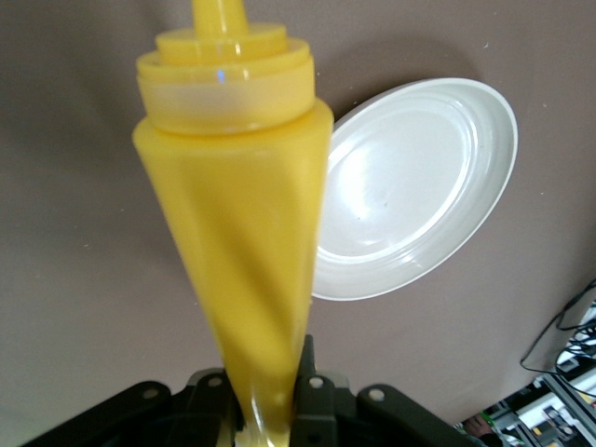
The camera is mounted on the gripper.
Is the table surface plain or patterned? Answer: The table surface is plain, with a few small light specks.
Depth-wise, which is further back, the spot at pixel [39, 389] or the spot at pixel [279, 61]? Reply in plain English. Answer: Of the two, the spot at pixel [39, 389] and the spot at pixel [279, 61], the farther is the spot at pixel [39, 389].
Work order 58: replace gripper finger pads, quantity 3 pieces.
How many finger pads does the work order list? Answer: The work order lists 3 pieces.
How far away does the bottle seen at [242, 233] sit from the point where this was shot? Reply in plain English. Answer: From the viewpoint of this photo, the bottle seen at [242, 233] is 3.0 inches away.
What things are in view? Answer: In view are a yellow squeeze bottle, a white plate, a black gripper, a brownish-grey tabletop and some black cables.
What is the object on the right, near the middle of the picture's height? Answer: It is a white oval plate.
